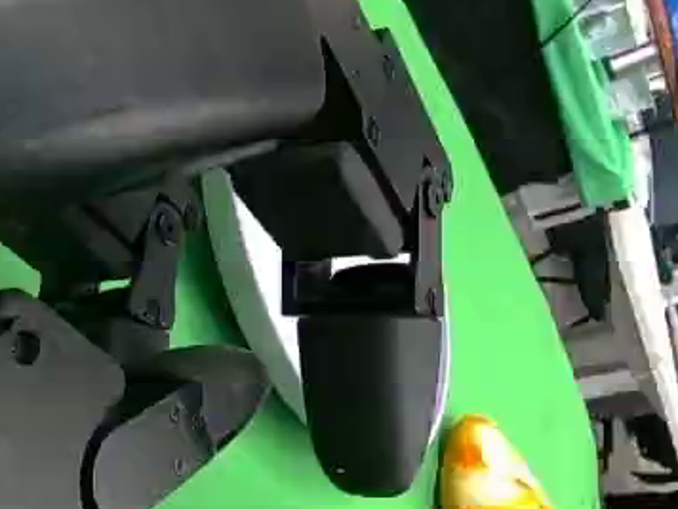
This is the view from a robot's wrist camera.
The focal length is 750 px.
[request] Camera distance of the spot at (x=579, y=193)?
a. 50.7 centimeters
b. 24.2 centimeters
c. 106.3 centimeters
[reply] c. 106.3 centimeters
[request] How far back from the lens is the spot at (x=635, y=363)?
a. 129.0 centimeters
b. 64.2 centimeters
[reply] a. 129.0 centimeters
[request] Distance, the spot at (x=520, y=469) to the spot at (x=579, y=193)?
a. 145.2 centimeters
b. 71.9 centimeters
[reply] b. 71.9 centimeters
